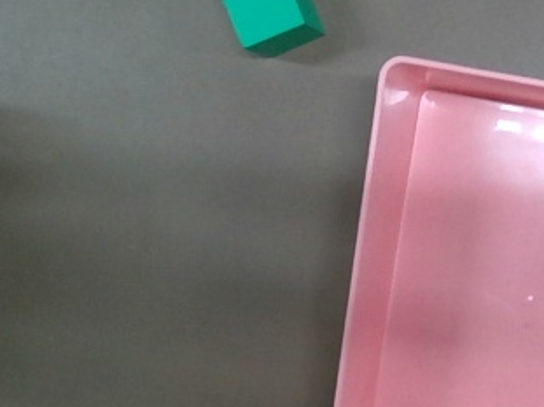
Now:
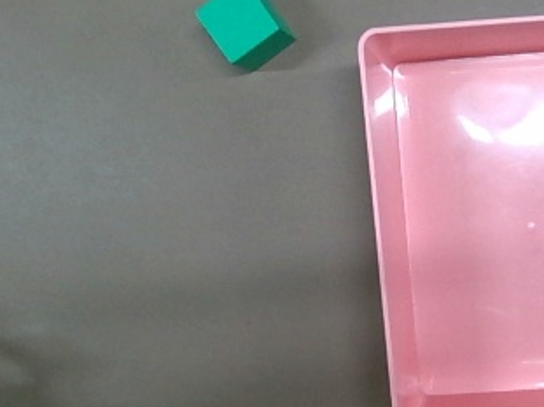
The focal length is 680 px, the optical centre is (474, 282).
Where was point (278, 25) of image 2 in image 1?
[305, 19]
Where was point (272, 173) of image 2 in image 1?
[265, 172]
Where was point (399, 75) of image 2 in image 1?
[426, 102]
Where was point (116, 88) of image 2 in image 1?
[119, 38]
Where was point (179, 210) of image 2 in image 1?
[157, 185]
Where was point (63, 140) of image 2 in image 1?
[51, 80]
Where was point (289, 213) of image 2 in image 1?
[273, 219]
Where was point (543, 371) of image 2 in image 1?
out of view
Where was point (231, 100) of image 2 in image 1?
[240, 82]
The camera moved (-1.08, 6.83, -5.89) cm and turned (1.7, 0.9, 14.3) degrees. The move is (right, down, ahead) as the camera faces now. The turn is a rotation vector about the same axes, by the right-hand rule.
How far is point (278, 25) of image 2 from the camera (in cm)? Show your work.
Same point in image 1: (305, 19)
Lens distortion: small
Corrected for the turn = (305, 19) rotated by (-1.7, -0.9, -14.3) degrees = (238, 91)
Parallax in y = 91 − 25 = 66 px
Pixels from centre = 91 − 282 = -191 px
Depth = (focal length × move down − pixels from centre × move ahead) ÷ parallax = (680 × 6.83 − (-191) × (-5.89)) ÷ 66 = (4644.4 − 1124.99) ÷ 66 = 3519.41 ÷ 66 = 53.3 cm
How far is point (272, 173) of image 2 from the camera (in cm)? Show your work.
Same point in image 1: (265, 172)
Lens distortion: small
Corrected for the turn = (265, 172) rotated by (-1.7, -0.9, -14.3) degrees = (236, 248)
Parallax in y = 248 − 173 = 75 px
Pixels from centre = 248 − 282 = -34 px
Depth = (focal length × move down − pixels from centre × move ahead) ÷ parallax = (680 × 6.83 − (-34) × (-5.89)) ÷ 75 = (4644.4 − 200.26) ÷ 75 = 4444.14 ÷ 75 = 59.3 cm
